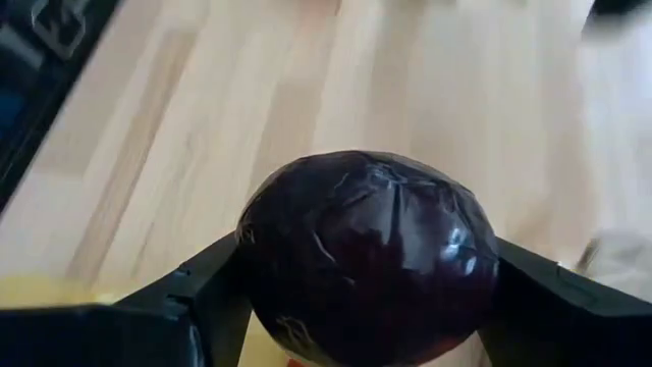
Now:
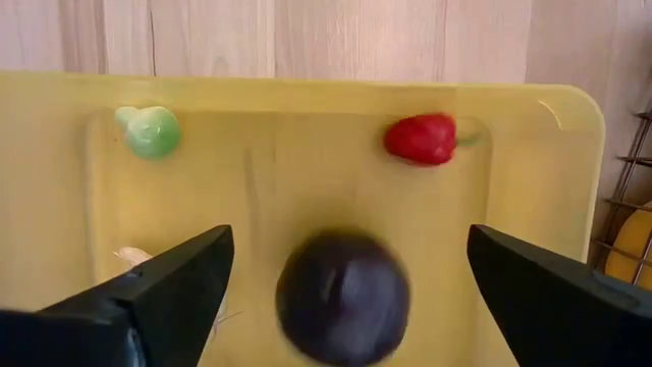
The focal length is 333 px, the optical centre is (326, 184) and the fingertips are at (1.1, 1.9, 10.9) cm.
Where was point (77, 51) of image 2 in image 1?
[82, 264]
